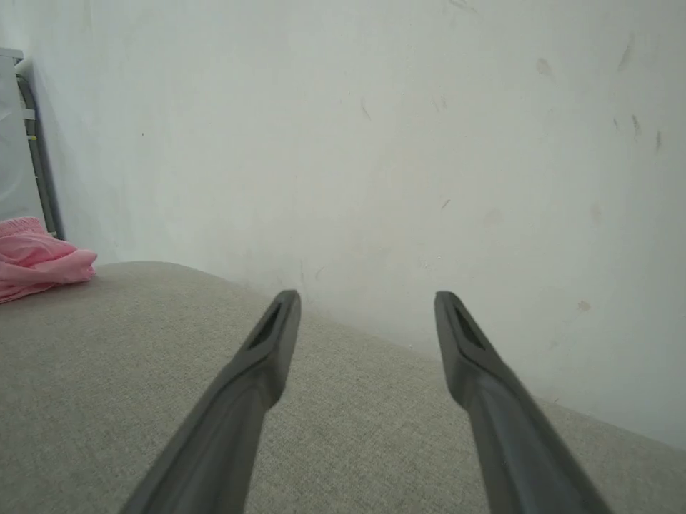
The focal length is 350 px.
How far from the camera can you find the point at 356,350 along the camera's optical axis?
12.31 inches

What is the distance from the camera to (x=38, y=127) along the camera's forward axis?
1.384 meters

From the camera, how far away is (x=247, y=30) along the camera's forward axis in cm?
53.2

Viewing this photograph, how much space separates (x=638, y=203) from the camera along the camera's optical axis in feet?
0.897

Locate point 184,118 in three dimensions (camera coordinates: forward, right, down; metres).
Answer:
(0.697, -0.306, -0.269)

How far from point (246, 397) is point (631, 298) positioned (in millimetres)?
348

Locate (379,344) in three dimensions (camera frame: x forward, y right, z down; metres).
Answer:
(0.334, 0.035, 0.083)

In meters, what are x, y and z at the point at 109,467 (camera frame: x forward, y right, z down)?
(0.176, -0.114, 0.103)

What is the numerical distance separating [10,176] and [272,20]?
1.383 m

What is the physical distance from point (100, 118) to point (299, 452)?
1.093 metres

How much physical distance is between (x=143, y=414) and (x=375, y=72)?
0.397 metres

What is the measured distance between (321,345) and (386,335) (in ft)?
0.624

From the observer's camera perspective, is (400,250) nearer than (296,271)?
Yes

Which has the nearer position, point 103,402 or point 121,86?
point 103,402

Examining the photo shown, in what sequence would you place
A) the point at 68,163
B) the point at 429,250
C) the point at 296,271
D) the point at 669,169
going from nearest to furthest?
the point at 669,169
the point at 429,250
the point at 296,271
the point at 68,163

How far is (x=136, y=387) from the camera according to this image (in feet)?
0.781

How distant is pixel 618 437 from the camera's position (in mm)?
215

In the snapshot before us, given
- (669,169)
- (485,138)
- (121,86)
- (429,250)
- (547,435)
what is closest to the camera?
(547,435)

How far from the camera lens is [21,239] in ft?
1.250

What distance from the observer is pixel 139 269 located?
0.517 metres

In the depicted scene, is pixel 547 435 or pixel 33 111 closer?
pixel 547 435

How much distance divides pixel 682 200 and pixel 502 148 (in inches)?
6.00

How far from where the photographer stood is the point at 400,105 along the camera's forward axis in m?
0.397
